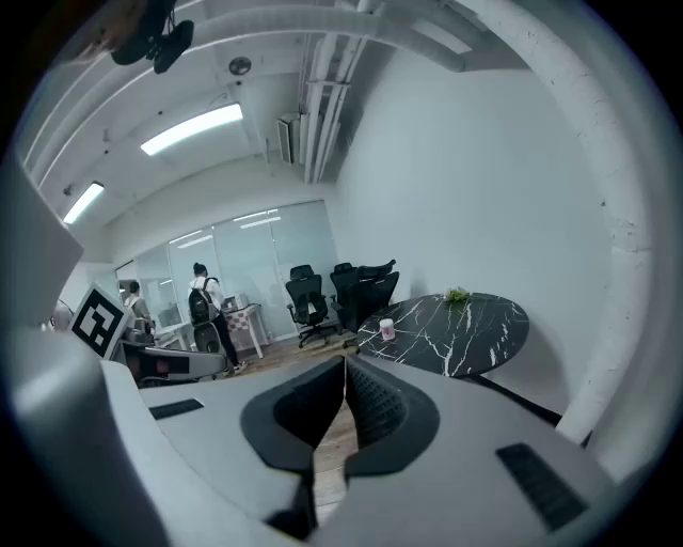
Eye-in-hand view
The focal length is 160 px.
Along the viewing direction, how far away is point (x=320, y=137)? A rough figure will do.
That's 1.8 meters.
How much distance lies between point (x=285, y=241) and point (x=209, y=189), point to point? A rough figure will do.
That's roughly 2.1 meters.
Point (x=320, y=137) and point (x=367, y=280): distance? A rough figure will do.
2.2 meters or so.
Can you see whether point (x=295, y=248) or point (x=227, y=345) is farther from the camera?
Point (x=295, y=248) is further away.
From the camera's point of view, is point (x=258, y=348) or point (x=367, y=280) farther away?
Point (x=258, y=348) is the farther one.
